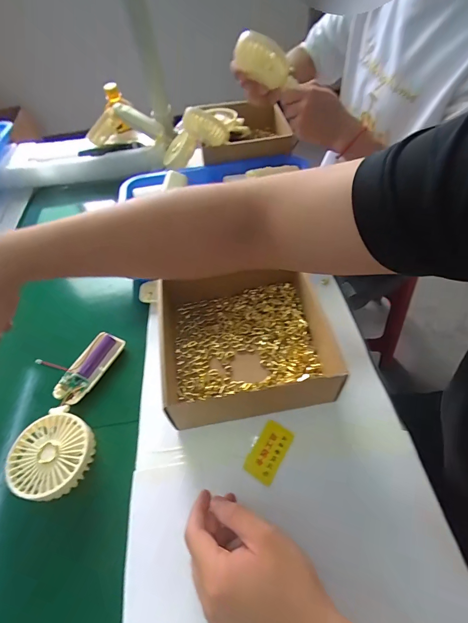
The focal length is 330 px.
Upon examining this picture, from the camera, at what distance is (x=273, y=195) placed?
28.2 cm

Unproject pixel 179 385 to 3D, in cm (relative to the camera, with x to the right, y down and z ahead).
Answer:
(-7.0, 9.6, 41.9)

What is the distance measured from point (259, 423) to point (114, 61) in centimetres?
120.0

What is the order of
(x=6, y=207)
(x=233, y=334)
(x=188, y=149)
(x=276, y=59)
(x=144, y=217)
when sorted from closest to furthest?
1. (x=144, y=217)
2. (x=233, y=334)
3. (x=276, y=59)
4. (x=188, y=149)
5. (x=6, y=207)

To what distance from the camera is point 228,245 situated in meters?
0.314

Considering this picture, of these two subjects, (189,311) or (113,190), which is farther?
(113,190)

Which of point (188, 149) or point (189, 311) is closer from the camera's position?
point (189, 311)

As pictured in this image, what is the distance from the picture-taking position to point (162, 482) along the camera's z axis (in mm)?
356

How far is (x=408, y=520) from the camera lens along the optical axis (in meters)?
0.347

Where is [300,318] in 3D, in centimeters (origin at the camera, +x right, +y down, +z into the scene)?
(9.3, 1.0, 45.8)

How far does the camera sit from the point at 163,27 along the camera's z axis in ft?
2.706

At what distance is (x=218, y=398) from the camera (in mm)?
406

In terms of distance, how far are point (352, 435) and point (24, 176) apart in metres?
0.883

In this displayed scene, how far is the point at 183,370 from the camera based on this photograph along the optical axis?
16.97 inches

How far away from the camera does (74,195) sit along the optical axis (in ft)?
2.734

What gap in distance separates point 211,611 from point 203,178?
2.213 feet

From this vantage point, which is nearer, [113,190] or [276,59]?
[276,59]

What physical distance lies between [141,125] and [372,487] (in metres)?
0.812

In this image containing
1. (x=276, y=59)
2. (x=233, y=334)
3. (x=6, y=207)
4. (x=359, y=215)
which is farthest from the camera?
(x=6, y=207)

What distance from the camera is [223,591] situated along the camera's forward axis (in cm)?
24.1

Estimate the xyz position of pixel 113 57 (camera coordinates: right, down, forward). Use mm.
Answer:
(-377, -797, 1024)

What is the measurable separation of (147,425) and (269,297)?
241 millimetres

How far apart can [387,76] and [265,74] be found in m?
0.196
